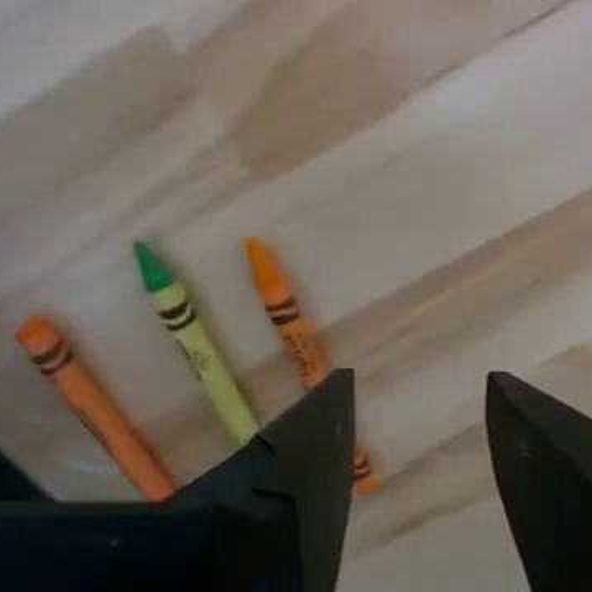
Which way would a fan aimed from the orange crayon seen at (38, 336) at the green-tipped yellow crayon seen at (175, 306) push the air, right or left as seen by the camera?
right
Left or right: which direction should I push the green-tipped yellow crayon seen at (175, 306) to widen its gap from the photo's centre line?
left
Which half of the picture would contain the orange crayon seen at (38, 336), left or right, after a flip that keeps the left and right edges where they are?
left
